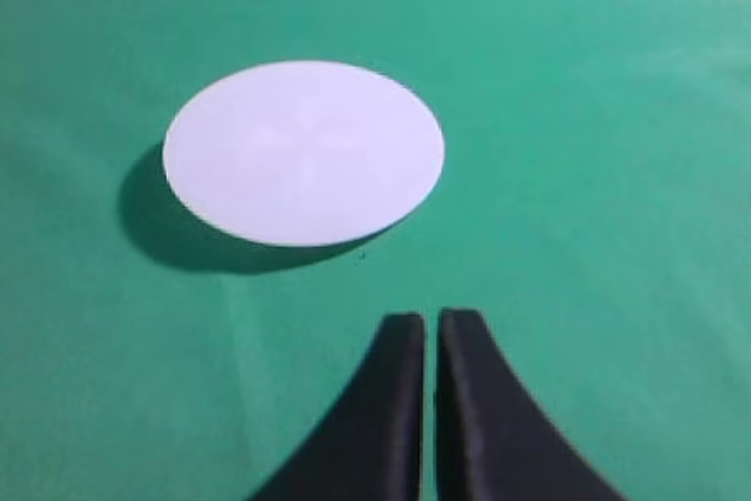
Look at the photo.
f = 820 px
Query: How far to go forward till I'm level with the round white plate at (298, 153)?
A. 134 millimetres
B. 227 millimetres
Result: B
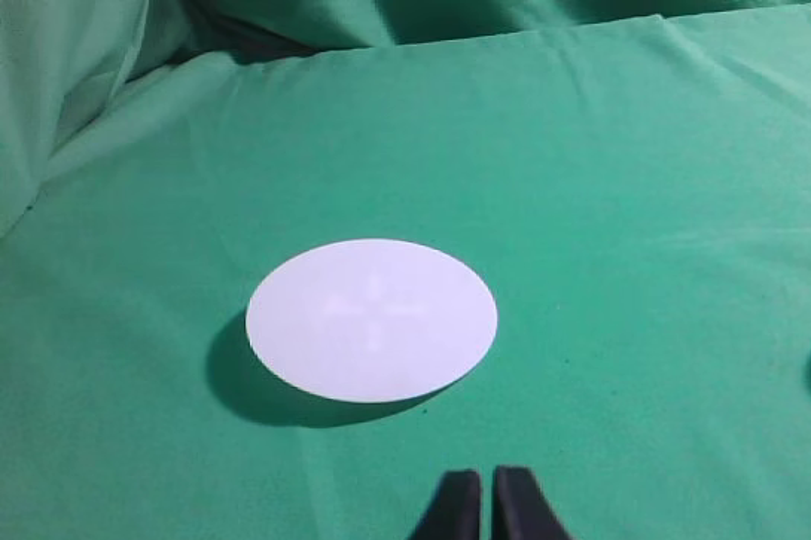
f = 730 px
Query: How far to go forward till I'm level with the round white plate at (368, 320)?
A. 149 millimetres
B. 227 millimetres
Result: B
